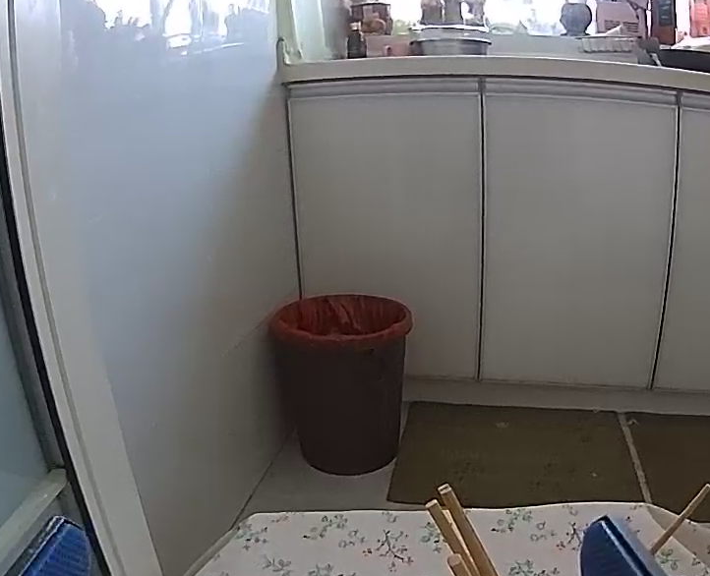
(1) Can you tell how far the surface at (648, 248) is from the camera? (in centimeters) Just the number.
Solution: 115.8
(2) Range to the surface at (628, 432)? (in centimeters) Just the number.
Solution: 123.8
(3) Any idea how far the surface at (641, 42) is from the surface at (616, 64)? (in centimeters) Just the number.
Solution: 47.3
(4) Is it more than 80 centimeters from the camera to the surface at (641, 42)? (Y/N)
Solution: Y.
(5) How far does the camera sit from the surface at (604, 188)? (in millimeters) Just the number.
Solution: 1144
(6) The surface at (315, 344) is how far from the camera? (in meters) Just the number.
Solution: 1.065
